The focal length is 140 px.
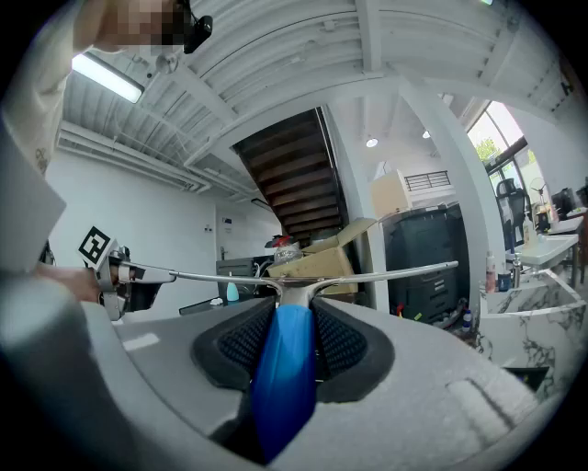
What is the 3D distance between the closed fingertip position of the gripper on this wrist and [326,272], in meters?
0.753

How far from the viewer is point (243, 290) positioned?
118.7cm

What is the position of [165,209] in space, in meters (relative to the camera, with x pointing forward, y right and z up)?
(1.828, -2.169, 0.386)

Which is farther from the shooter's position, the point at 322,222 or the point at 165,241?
the point at 322,222

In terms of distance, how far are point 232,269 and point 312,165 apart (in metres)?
1.727

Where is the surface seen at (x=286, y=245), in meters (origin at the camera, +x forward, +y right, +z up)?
(1.152, -0.069, -0.109)

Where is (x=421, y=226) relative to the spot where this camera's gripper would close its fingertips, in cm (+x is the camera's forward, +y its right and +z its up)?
(73.8, 97.9, 9.4)

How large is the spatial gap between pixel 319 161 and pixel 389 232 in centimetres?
136.6

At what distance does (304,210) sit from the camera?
253.6 cm

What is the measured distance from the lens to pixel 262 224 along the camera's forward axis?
4.222m

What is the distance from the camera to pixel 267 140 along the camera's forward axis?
1649mm

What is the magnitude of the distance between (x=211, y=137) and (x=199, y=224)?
1669 mm

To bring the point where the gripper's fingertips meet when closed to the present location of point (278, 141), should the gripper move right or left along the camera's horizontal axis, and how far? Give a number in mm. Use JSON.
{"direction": "left", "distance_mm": 207}

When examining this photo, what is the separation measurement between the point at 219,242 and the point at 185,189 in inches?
49.92

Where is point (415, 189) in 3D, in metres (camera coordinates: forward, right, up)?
(4.746, 5.265, 1.873)

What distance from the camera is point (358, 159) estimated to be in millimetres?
1017

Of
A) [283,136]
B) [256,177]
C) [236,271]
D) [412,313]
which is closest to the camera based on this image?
[412,313]

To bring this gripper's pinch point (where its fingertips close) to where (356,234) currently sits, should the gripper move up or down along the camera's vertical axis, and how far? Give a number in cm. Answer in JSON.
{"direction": "up", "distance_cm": 4.2}

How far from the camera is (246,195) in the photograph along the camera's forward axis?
3094 millimetres

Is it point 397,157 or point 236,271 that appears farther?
point 397,157

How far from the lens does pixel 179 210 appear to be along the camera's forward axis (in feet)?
6.742

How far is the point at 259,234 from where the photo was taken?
4038mm

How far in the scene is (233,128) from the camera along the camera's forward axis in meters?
1.328

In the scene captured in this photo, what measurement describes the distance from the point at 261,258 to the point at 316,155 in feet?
5.284

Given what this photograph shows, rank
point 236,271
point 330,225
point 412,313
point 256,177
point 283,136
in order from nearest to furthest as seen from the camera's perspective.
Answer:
point 412,313 → point 236,271 → point 283,136 → point 256,177 → point 330,225

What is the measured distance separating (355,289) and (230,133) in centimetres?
203.5

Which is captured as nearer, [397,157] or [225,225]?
[225,225]
